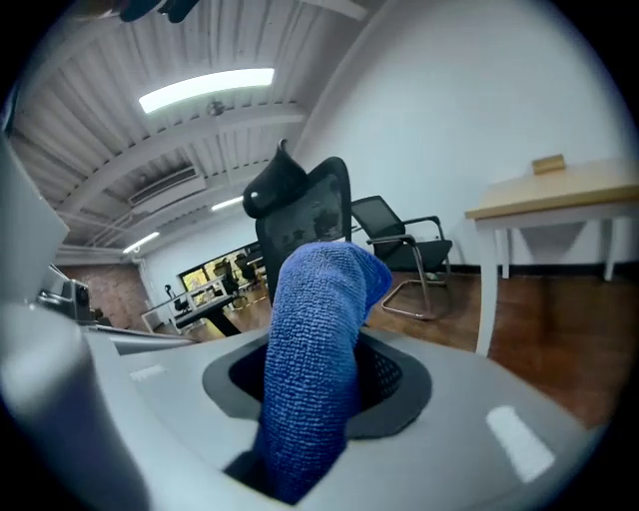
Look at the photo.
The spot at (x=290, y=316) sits 0.2 ft from the camera.
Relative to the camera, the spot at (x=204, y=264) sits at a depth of 14.1 ft.
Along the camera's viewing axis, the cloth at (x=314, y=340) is 0.2 ft out.
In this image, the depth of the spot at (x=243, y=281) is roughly 15.1 ft.
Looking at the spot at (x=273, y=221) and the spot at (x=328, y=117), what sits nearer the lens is the spot at (x=273, y=221).
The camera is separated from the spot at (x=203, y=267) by 14.2 ft.
